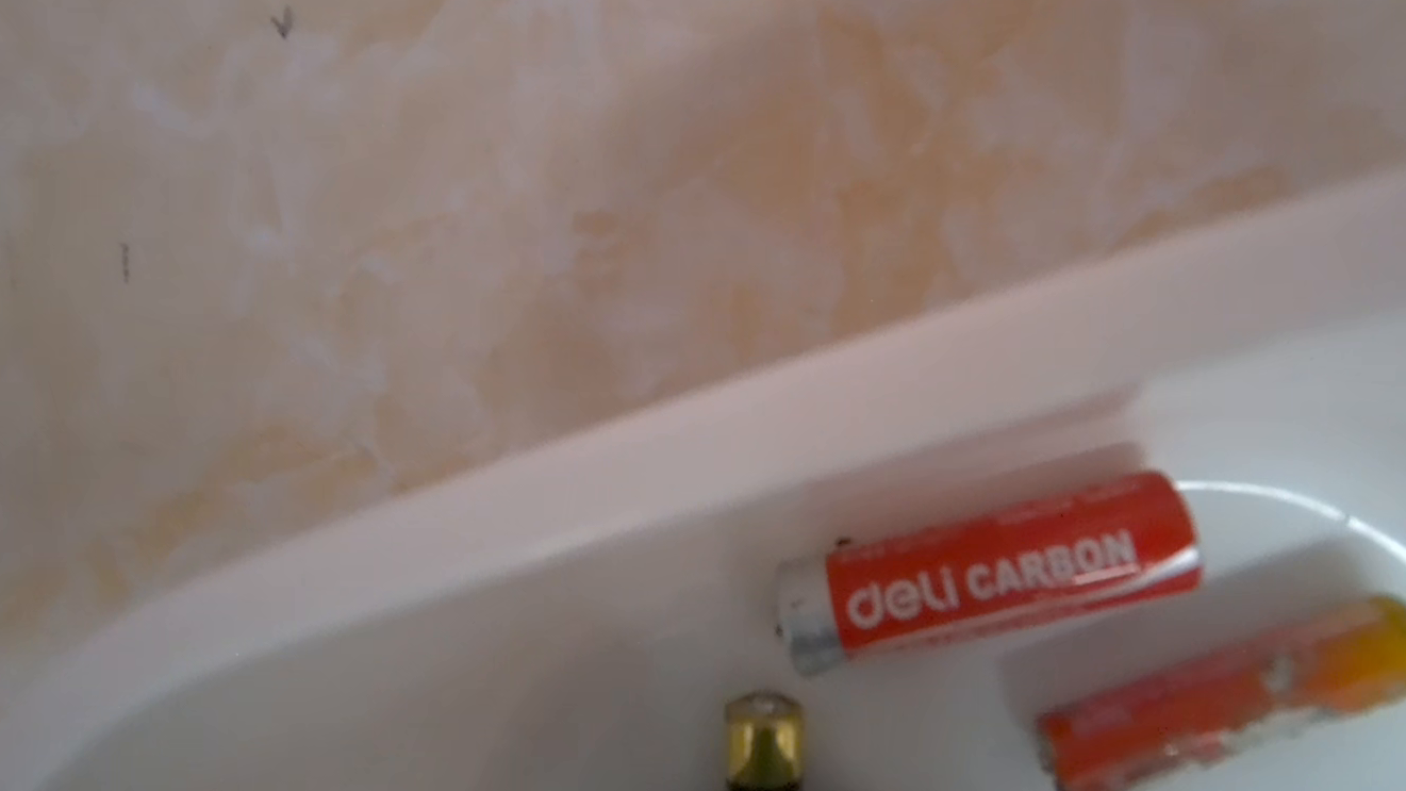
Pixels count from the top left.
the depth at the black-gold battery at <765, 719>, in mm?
93
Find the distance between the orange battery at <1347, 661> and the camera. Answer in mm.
81
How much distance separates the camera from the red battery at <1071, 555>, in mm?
83
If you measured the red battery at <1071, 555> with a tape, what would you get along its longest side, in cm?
4.8
